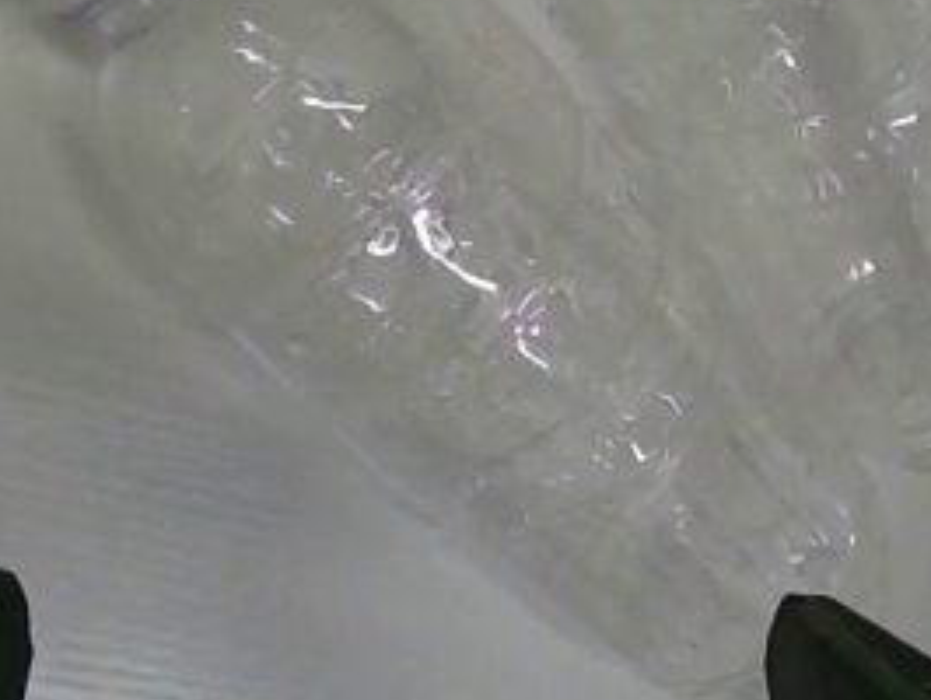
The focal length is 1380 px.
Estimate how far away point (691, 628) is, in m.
0.329
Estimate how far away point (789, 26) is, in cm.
29.7
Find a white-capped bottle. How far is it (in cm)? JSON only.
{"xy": [341, 152], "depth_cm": 24.4}
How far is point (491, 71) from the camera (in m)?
0.258
